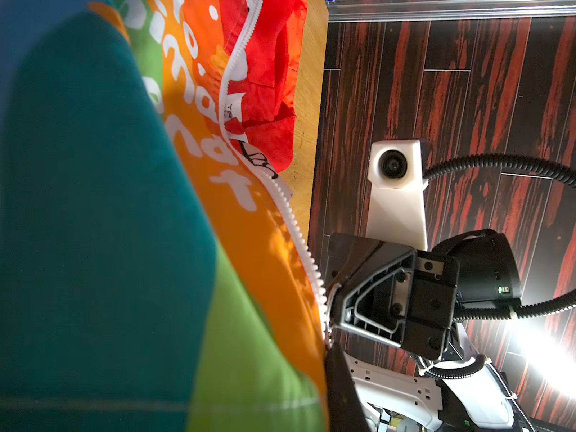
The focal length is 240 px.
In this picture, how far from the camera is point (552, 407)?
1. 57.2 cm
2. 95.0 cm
1

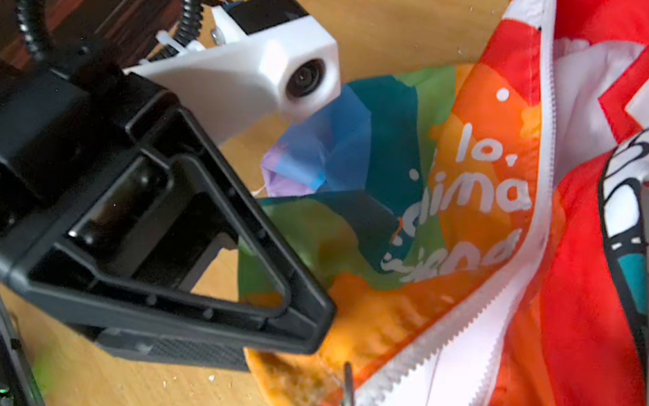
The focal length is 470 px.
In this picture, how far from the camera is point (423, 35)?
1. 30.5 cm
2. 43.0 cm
2

